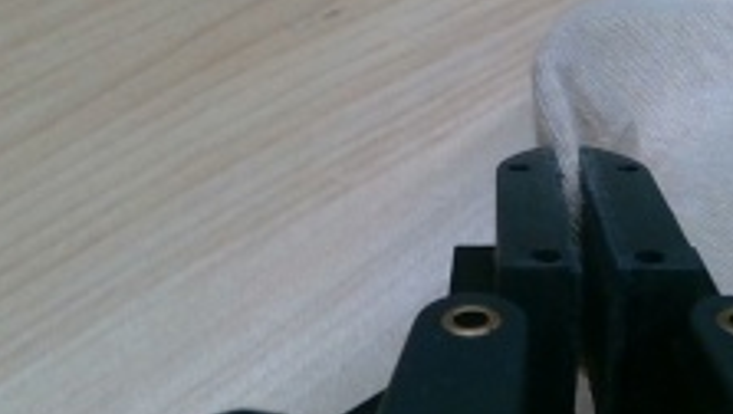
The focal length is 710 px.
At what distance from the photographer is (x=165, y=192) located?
194mm

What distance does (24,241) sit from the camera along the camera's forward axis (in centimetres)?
19.1

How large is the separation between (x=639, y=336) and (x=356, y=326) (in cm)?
9.8

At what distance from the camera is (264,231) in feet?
0.603

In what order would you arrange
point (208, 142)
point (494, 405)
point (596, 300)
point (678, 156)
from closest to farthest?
point (494, 405) < point (596, 300) < point (678, 156) < point (208, 142)

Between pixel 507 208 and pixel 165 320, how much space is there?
10.7 cm

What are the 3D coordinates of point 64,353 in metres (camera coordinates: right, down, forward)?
(-0.065, 0.032, 0.173)

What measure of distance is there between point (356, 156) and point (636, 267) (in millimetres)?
126

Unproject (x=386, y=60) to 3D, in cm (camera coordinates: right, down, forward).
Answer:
(0.6, -4.4, 21.3)

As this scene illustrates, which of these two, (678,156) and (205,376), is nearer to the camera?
(678,156)

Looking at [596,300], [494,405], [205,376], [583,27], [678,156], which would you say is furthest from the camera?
[205,376]

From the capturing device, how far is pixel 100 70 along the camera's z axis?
222mm

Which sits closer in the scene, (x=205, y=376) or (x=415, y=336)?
(x=415, y=336)

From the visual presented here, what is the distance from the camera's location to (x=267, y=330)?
169 mm

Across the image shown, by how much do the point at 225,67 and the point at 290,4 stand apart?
0.103 ft

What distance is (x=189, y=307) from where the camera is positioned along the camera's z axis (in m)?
0.175

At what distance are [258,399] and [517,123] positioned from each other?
0.097 metres

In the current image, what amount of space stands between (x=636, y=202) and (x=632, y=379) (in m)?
0.023

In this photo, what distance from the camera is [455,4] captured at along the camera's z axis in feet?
0.732

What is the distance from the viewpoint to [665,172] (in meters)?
0.116

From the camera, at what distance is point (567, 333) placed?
0.079m

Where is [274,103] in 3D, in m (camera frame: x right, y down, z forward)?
(-0.025, -0.030, 0.208)

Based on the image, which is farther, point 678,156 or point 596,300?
point 678,156
